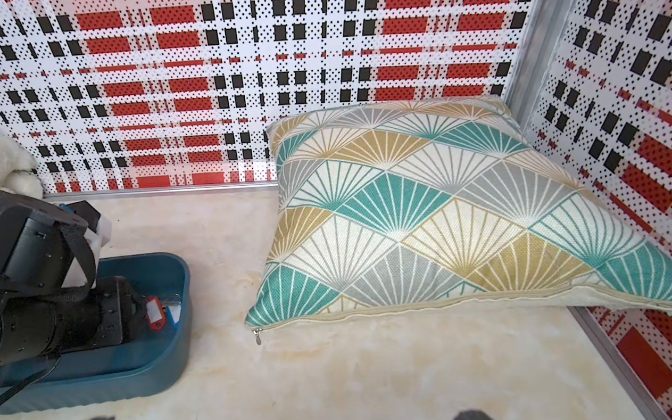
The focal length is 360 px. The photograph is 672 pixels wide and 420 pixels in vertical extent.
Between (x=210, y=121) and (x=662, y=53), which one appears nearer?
(x=662, y=53)

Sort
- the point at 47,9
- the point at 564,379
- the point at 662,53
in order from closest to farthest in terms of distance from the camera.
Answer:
the point at 564,379 → the point at 662,53 → the point at 47,9

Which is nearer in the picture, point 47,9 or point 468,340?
point 468,340

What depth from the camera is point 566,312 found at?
1.589ft

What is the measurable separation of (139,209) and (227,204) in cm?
16.5

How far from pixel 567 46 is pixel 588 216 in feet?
1.057

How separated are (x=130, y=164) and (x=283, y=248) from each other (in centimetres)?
48.8

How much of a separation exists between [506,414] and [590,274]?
0.153 meters

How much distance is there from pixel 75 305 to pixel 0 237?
0.344 ft

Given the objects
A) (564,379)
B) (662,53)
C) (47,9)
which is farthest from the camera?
(47,9)

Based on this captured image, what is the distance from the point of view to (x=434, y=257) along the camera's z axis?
37.5 cm

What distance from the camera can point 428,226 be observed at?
382 millimetres

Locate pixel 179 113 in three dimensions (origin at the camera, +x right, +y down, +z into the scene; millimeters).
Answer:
(-292, -168, 641)

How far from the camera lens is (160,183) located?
71.5 centimetres

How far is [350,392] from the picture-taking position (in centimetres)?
38.4

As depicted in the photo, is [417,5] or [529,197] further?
[417,5]

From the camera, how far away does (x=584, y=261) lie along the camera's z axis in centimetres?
38.4

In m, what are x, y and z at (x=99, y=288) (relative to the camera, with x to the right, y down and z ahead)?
(-0.242, 0.074, 0.330)

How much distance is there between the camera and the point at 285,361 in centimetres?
40.5

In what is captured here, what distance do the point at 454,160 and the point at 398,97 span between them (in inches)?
11.47

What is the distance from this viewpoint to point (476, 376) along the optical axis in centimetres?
41.0

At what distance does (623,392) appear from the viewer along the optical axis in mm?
408

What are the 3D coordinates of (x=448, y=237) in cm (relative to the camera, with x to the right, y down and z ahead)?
(11.0, 2.7, 38.0)
